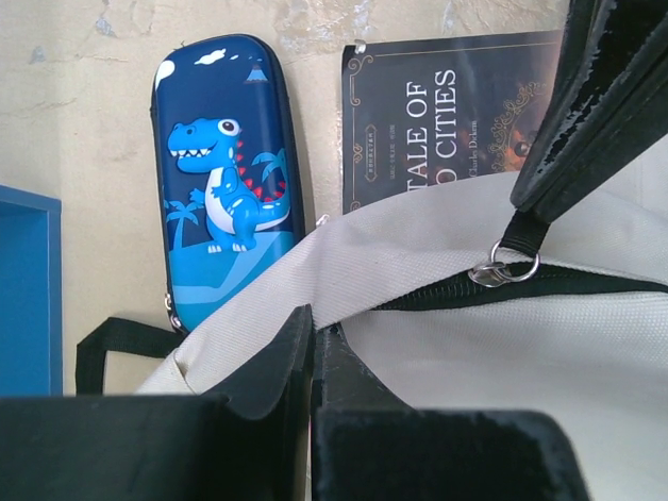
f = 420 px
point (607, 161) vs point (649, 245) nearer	point (607, 161)
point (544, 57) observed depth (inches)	10.4
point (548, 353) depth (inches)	5.0
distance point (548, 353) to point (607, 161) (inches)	2.6
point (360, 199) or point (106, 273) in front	point (360, 199)
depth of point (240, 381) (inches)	3.3
